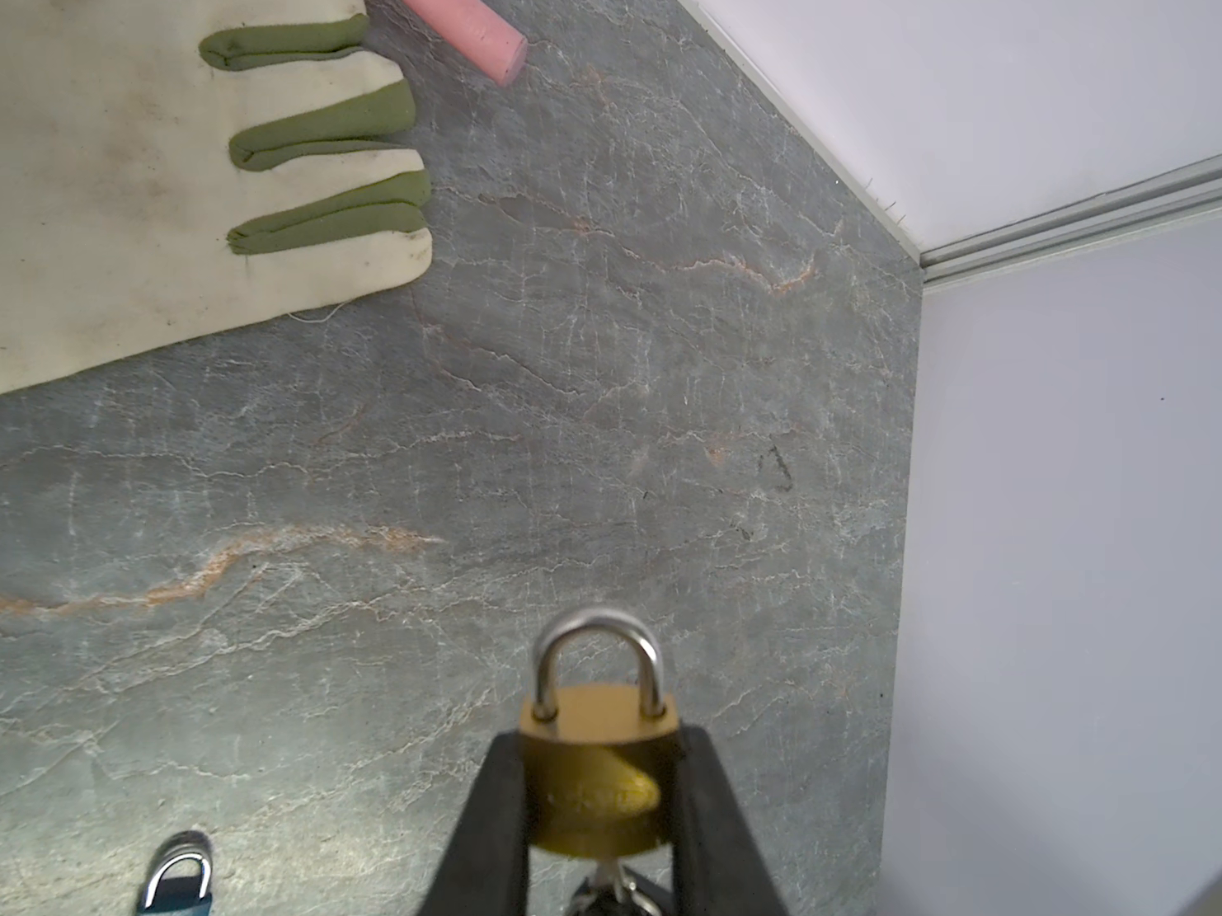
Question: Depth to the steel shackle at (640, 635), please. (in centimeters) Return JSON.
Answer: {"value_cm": 8.3}

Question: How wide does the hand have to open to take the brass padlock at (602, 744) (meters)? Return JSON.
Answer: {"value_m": 0.024}

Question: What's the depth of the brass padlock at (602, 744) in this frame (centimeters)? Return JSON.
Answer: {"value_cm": 8.4}

